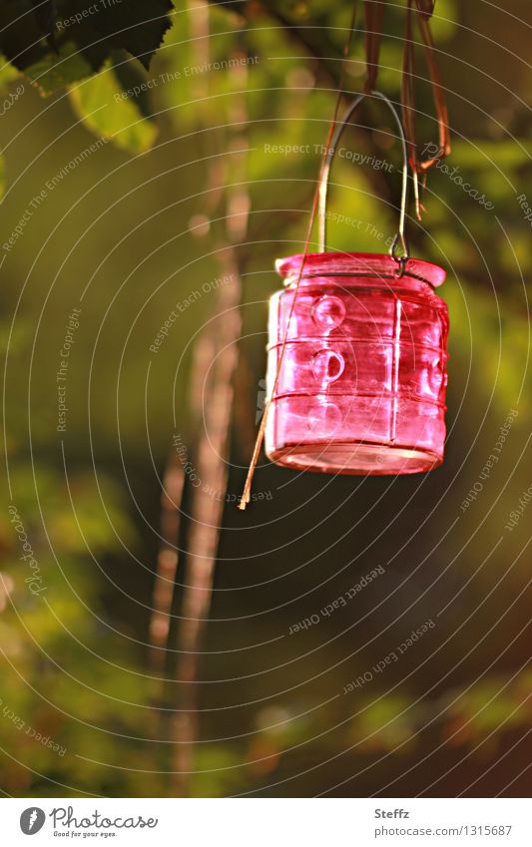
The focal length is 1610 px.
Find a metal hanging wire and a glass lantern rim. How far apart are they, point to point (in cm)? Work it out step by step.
Metal hanging wire: pixel (325, 181), depth ≈ 67.7 cm
Glass lantern rim: pixel (359, 267), depth ≈ 63.4 cm
Gap across the image ≈ 4.2 cm
Depth gap = 67.7 - 63.4 = 4.3 cm
Distance = sqrt(gap across the image^2 + depth gap^2) = sqrt(4.2^2 + 4.3^2) = 6.0 cm
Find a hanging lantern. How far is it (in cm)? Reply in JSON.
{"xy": [358, 355], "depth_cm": 63.8}
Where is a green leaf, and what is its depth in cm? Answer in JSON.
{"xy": [113, 112], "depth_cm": 79.9}
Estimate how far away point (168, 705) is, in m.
1.061
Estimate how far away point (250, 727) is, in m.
1.066
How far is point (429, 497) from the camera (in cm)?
114.4
